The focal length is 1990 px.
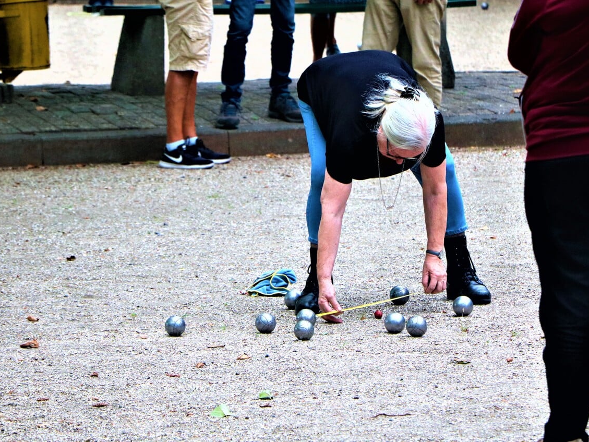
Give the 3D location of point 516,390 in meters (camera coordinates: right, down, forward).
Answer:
(0.79, 0.61, 7.13)

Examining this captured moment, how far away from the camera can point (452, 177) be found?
8.91 m

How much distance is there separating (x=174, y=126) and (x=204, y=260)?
4.12 m

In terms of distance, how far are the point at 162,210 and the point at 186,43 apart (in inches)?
79.7

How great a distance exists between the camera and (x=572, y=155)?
533 centimetres

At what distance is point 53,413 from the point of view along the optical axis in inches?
270

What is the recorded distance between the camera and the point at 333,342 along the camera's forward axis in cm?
824

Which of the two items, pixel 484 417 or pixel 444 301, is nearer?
pixel 484 417

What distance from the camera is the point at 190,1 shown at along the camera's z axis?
14.4 meters

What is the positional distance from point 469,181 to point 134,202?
2530 mm

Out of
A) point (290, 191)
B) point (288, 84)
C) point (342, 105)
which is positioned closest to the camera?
point (342, 105)

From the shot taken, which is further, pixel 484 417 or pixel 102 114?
pixel 102 114

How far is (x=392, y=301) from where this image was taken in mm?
9272

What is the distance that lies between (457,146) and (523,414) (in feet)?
32.5

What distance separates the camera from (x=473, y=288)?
9.19 metres

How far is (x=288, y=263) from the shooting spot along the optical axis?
35.1 ft

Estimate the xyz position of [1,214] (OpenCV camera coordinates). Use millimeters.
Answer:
(-1855, -40, 12548)

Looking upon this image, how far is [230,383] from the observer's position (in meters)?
7.36

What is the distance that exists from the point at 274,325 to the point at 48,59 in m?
9.54

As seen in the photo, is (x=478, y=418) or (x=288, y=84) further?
(x=288, y=84)

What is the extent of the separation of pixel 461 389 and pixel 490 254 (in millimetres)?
3743

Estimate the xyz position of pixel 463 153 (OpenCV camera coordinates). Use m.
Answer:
(1.37, -0.55, 16.11)

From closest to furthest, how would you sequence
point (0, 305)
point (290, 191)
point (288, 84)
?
point (0, 305) → point (290, 191) → point (288, 84)
